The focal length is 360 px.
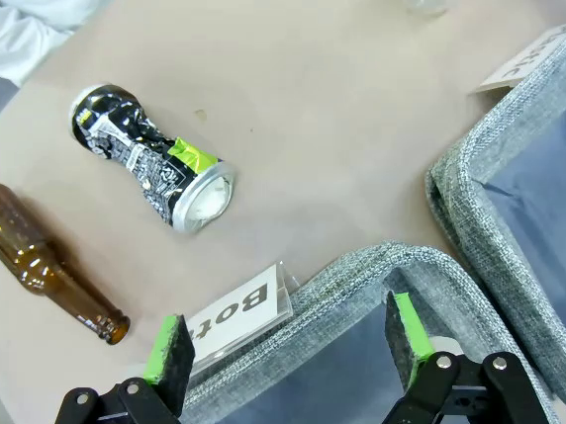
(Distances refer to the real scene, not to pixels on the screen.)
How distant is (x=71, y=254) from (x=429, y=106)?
0.316m

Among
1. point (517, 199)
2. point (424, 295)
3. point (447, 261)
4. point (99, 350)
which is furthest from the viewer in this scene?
point (99, 350)

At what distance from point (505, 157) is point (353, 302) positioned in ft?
0.496

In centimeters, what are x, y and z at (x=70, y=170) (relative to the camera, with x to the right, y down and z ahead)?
(-18.8, -3.8, 27.9)

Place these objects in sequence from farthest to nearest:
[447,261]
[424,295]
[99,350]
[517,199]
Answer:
1. [99,350]
2. [517,199]
3. [424,295]
4. [447,261]

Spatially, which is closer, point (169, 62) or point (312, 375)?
point (312, 375)

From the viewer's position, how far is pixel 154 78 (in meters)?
0.279

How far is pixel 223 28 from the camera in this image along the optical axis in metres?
0.278

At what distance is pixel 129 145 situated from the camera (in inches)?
8.85

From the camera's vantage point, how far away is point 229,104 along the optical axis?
0.879 ft

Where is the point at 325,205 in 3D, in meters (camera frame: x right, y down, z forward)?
(0.030, -0.005, 0.251)

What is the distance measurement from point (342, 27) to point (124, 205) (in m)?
0.229

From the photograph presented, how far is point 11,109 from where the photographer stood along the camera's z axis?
0.984 feet

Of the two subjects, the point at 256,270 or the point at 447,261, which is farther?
the point at 256,270

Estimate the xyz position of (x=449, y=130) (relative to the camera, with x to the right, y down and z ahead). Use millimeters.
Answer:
(125, -61, 246)

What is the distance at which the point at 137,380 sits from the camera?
0.093 metres

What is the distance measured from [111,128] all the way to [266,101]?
11.7cm

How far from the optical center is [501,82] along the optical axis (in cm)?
21.9

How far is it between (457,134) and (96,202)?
293 mm

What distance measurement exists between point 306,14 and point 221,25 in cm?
7.3

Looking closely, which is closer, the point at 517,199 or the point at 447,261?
the point at 447,261

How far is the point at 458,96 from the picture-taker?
9.75 inches

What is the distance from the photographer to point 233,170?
26.0cm
